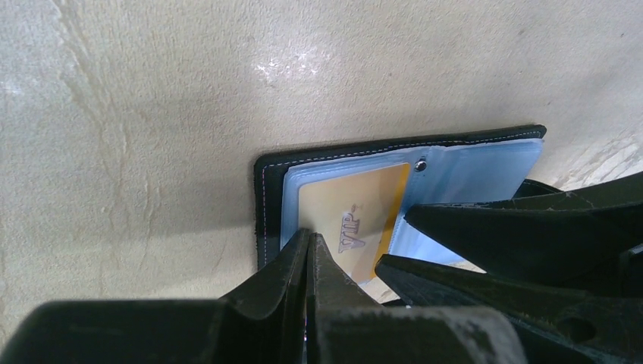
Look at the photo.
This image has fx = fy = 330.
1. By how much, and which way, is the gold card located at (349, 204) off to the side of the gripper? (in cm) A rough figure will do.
Right 2 cm
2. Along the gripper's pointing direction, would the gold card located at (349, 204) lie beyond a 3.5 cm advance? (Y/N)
N
